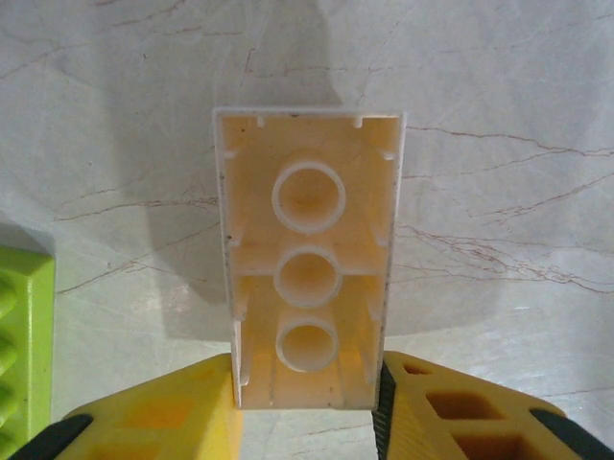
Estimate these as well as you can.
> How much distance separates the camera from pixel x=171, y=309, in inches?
~3.9in
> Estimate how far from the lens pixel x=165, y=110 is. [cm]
~8.2cm
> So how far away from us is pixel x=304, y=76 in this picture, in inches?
~3.2in
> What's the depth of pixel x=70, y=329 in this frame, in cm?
~10.1cm
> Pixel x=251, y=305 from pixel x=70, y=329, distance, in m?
~0.056m
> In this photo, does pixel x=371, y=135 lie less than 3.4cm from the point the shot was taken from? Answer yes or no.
No
